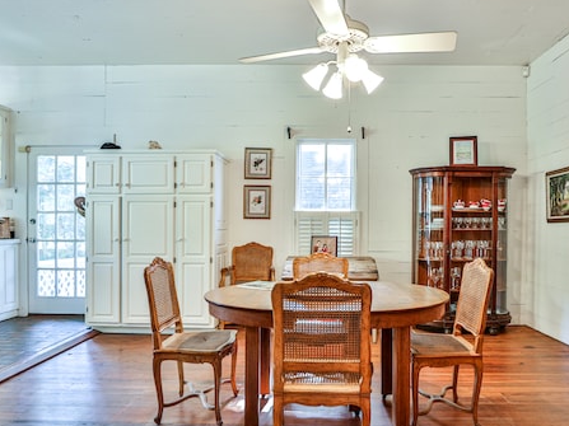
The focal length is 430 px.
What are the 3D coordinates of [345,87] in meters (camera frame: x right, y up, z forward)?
(0.74, 1.49, 5.12)

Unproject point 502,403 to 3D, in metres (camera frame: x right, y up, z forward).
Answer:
(1.45, -1.27, 2.72)

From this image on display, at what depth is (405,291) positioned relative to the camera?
2.70 metres

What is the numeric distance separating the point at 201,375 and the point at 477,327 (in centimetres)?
213

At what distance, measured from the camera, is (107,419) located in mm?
2656

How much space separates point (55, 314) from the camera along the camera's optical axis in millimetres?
5496

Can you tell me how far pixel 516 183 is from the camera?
4977 millimetres

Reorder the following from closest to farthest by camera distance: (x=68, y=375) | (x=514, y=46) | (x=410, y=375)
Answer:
(x=410, y=375) → (x=68, y=375) → (x=514, y=46)

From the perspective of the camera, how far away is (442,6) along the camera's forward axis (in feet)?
12.3

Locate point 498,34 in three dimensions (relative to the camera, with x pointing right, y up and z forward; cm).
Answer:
(216, 179, 423)

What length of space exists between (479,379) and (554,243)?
2729 millimetres

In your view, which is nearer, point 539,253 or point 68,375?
point 68,375

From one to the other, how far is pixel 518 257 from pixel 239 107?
3.80 m

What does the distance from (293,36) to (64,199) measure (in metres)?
3.38

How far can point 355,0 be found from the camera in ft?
12.1

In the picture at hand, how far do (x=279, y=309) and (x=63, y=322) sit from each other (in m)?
4.24

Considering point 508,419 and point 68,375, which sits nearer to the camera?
point 508,419

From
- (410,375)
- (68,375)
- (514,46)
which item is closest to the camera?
(410,375)

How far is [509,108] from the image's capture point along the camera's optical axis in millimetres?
5009

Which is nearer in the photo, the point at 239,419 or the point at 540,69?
the point at 239,419

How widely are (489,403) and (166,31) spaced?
4.35 m

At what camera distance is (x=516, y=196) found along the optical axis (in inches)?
196

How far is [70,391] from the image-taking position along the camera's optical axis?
3111mm
